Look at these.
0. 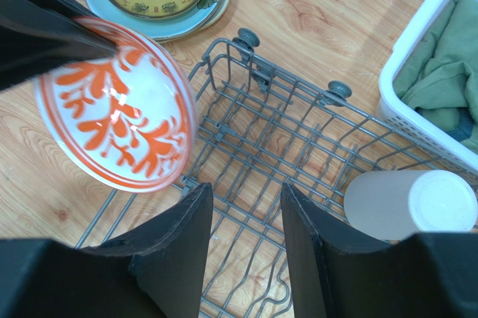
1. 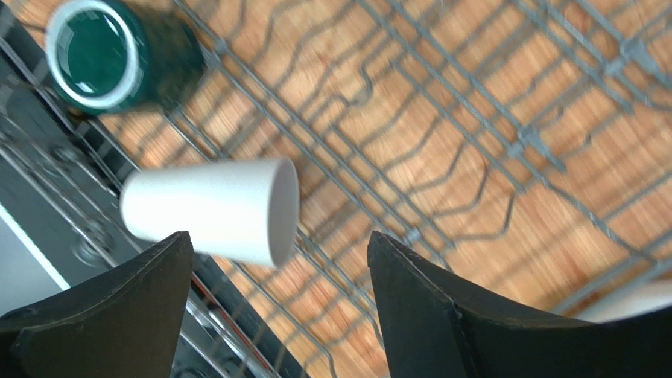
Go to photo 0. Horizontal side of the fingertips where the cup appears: right
